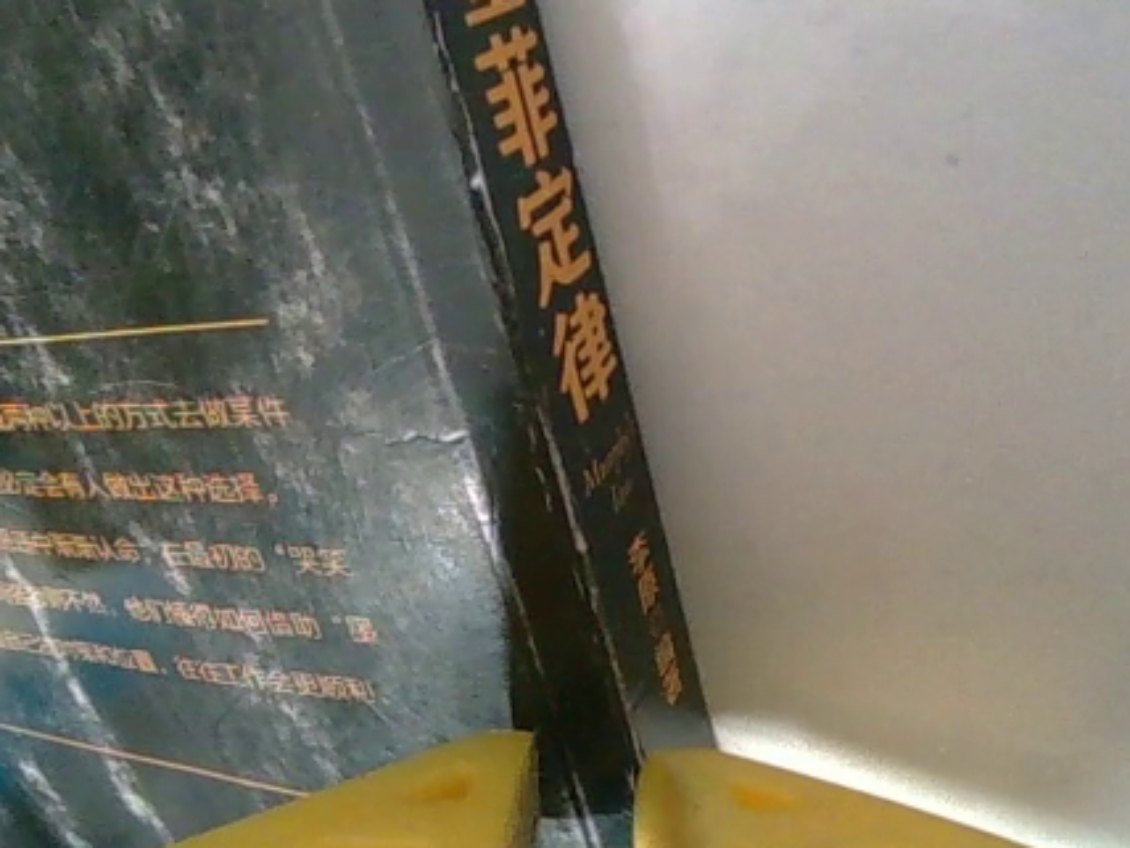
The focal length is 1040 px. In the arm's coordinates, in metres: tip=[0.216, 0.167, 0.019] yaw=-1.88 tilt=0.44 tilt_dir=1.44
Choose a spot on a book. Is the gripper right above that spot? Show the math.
Book: at (201, 468)
Going straight down, the gripper lands at: (606, 780)
Gap right in the image ≈ -0.038 m
Gap up in the image ≈ 0.026 m
Image right, in the arm's axes = (cos(yaw), sin(yaw)) = (cos(-1.88), sin(-1.88)) = (-0.304, -0.953)
Image up, in the arm's axes = (-sin(yaw), cos(yaw)) = (0.953, -0.304)
Move = gap right · image right + gap up · image up = -0.038 · (-0.304, -0.953) + 0.026 · (0.953, -0.304) = (0.036, 0.028) m
Target = tip + move = (0.216, 0.167) + (0.036, 0.028) = (0.252, 0.195) m
Distance to move = √(0.036² + 0.028²) = 0.046 m
Lined up (within 0.02 m)? 0.046 ≥ 0.02, so no
